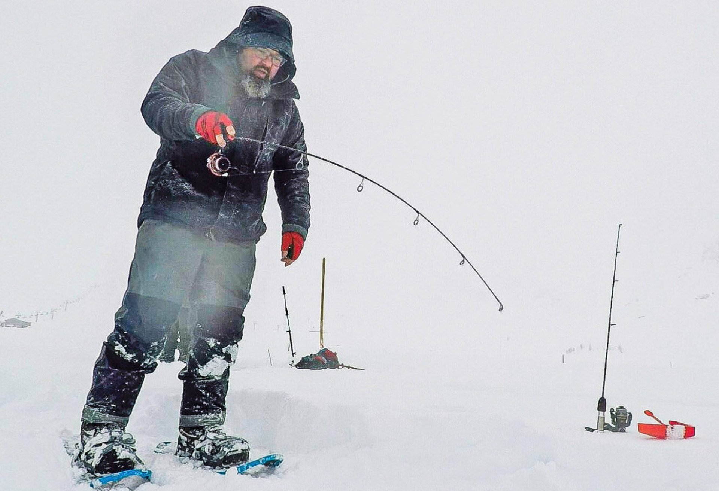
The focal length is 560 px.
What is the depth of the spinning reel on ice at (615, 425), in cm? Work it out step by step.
Endpoints: (585, 427), (628, 427)
True size ≈ 24.1 cm
Size in pixels = 628 − 585 = 43 px
Distance = focal length × true size ÷ size in pixels = 560 × 24.1 ÷ 43 = 313.9 cm
